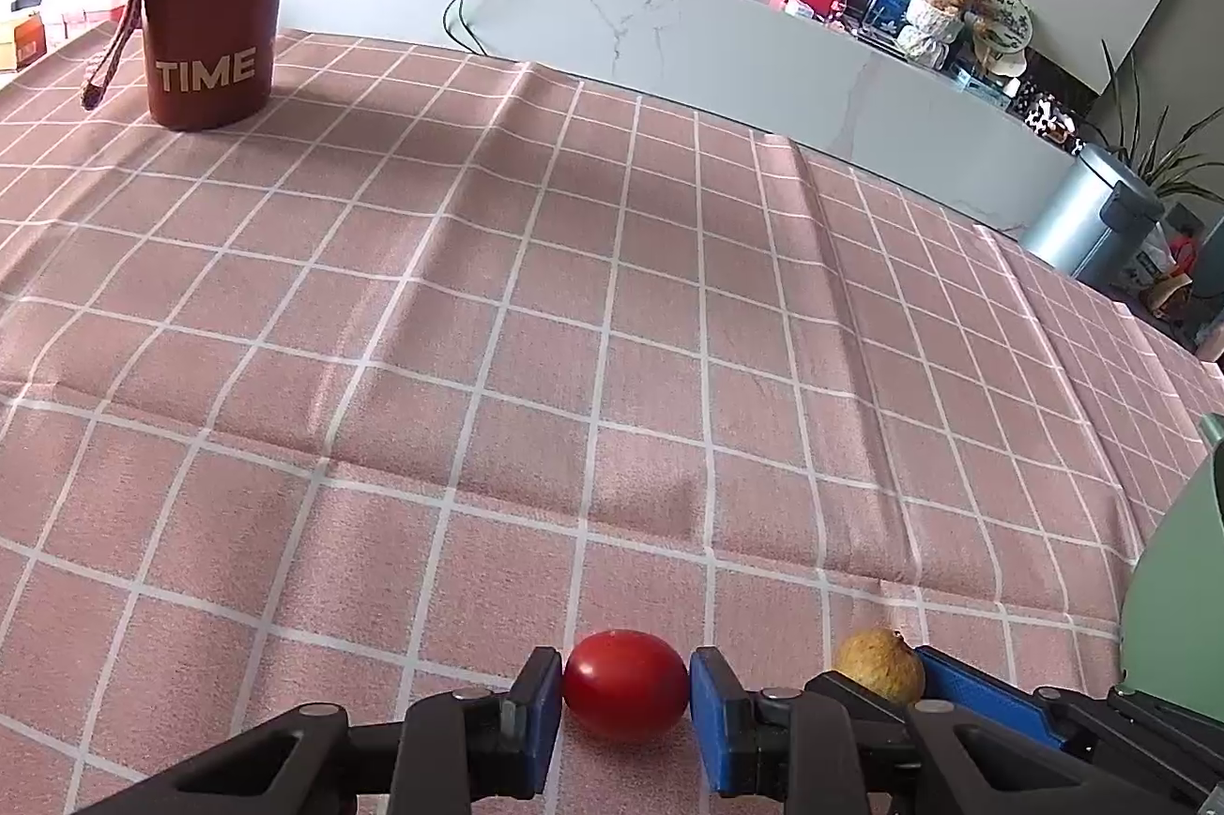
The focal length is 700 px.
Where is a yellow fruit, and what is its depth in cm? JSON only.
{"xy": [877, 661], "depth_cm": 17.5}
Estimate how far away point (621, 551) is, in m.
0.197
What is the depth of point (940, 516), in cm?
24.5
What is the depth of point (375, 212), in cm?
25.6
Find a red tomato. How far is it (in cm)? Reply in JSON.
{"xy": [627, 691], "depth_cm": 14.3}
